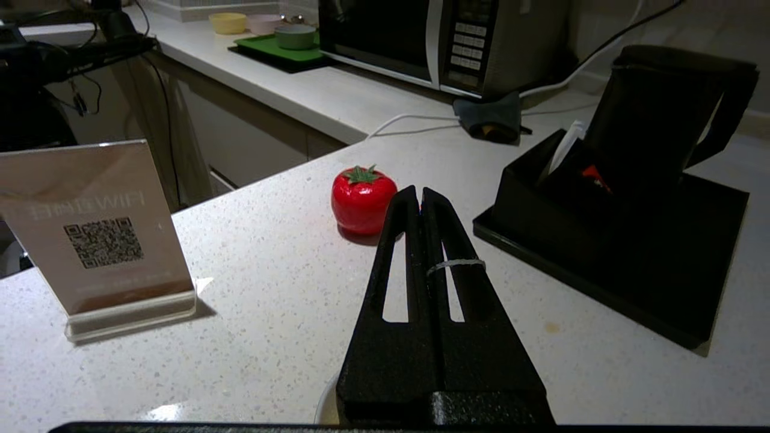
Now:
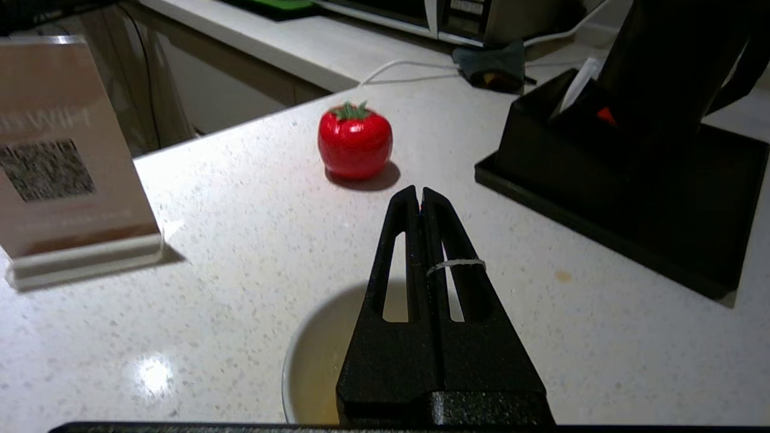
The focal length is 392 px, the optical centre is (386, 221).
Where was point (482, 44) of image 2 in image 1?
[481, 96]
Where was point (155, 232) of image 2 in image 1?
[190, 289]
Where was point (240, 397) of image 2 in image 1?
out of view
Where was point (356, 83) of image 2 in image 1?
[364, 135]
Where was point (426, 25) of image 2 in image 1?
[428, 78]
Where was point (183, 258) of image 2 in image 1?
[214, 313]
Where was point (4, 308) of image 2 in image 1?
[64, 360]
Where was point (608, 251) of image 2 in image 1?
[594, 302]
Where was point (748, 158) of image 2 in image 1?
[728, 207]
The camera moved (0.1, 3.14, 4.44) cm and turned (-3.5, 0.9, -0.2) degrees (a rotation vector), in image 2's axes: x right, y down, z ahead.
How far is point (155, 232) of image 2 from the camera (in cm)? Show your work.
In image 1: (190, 289)
Lens distortion: small
With the camera's turn undone = (190, 289) rotated by (3.5, -0.9, 0.2) degrees = (184, 264)
Disparity in y = 264 - 232 = 32 px
Pixels from centre = 264 - 221 = 43 px
Depth = (focal length · move down - pixels from centre · move ahead) / disparity = (392 · 3.14 - 43 · 4.44) / 32 = (1230.88 - 190.92) / 32 = 1039.96 / 32 = 32.5 cm
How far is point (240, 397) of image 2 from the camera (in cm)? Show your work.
In image 1: out of view, so can't triangulate
Depth ≈ 23.3 cm
